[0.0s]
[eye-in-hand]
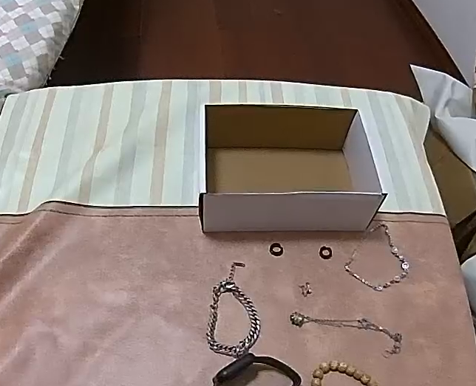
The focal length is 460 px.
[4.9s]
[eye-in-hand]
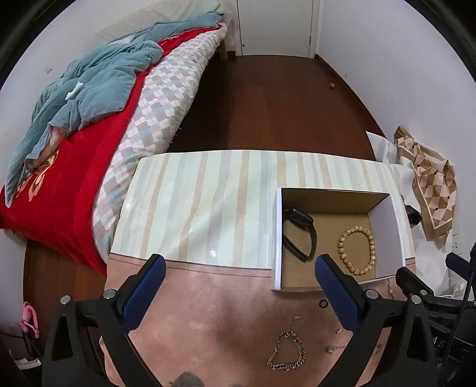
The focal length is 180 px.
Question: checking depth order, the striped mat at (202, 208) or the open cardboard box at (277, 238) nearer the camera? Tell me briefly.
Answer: That's the open cardboard box.

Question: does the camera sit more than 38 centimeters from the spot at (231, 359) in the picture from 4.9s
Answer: No.

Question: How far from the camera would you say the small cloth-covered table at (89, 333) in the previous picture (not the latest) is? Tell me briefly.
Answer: I'd estimate 39.9 centimeters.

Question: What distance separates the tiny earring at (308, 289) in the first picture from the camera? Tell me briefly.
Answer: 43.9 centimeters from the camera.

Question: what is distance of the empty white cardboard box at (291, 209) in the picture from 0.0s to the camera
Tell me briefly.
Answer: The depth is 44.6 centimeters.

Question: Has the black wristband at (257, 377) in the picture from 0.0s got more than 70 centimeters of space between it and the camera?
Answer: No.

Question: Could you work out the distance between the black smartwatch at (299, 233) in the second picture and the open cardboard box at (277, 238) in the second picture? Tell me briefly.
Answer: I get 8.3 centimeters.

